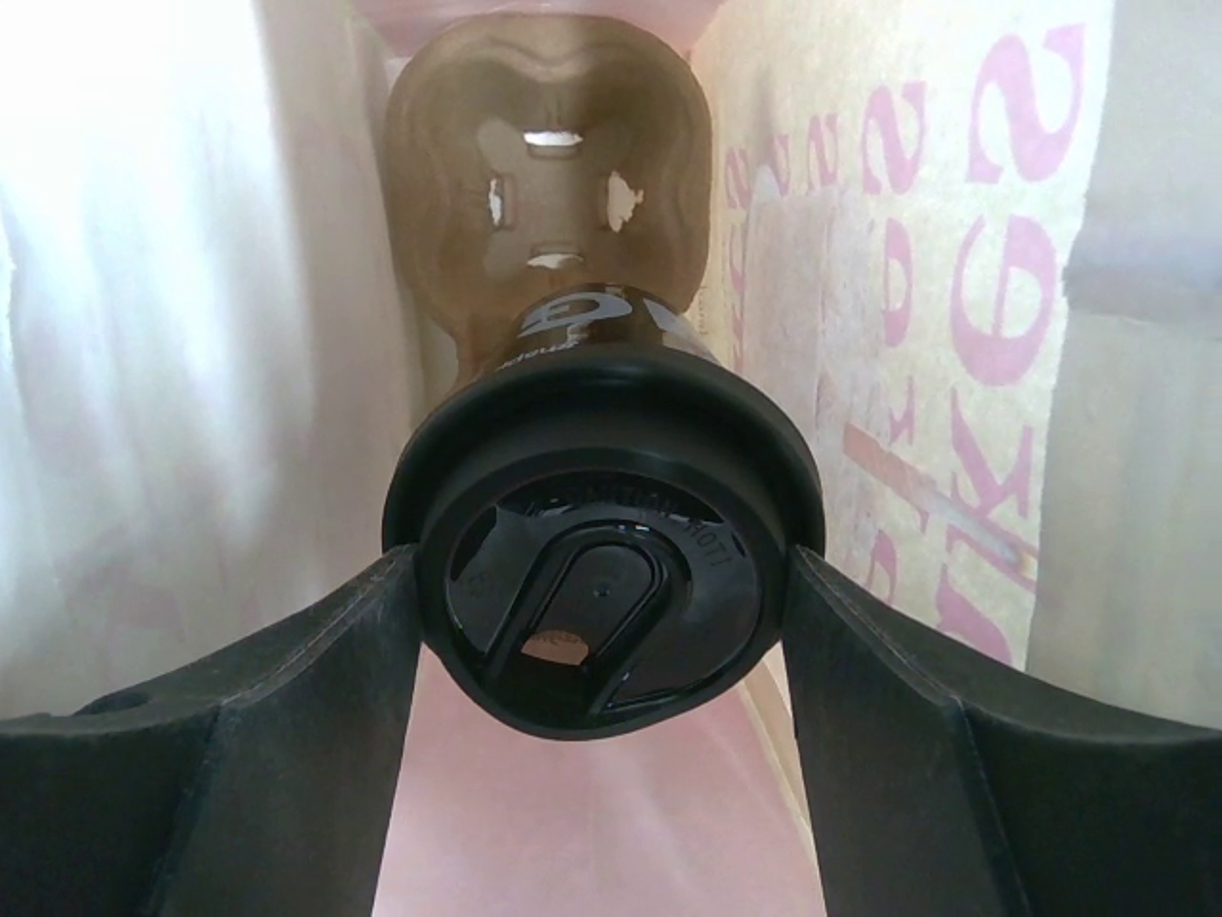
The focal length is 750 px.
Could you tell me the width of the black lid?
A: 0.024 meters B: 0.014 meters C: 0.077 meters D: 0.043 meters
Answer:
C: 0.077 meters
